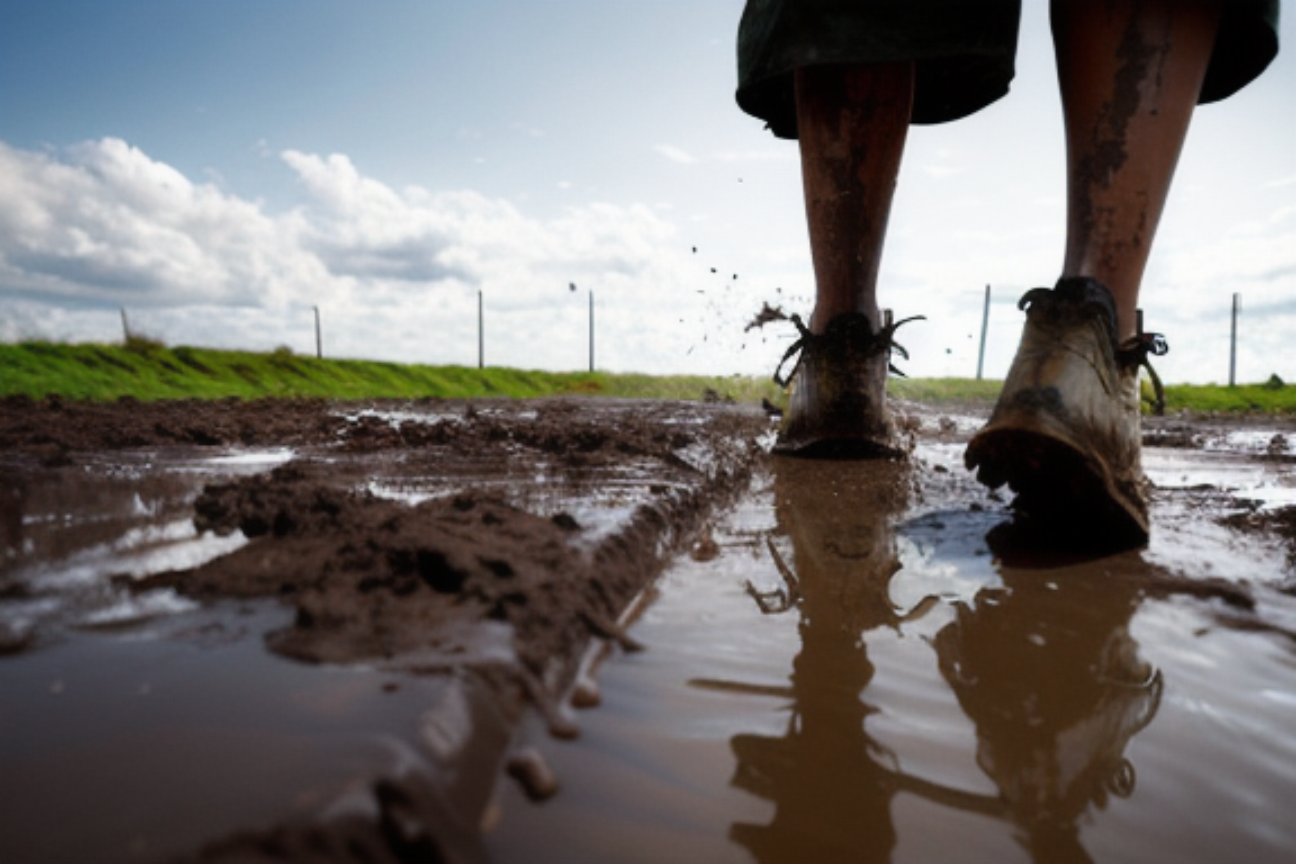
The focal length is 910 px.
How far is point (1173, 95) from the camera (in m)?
0.580
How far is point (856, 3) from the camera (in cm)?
67.9
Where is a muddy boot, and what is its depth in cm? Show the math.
Location: (1072, 421)
Edge pixels: (1067, 280), (1076, 543)
Apparent span = sqrt((1076 - 1067)^2 + (543 - 280)^2) = 263 px
Actual span ≈ 16.0 cm
Depth = focal length * actual span / apparent span = 910 * 16.0 / 263 = 55.4 cm
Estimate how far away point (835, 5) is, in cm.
68.3
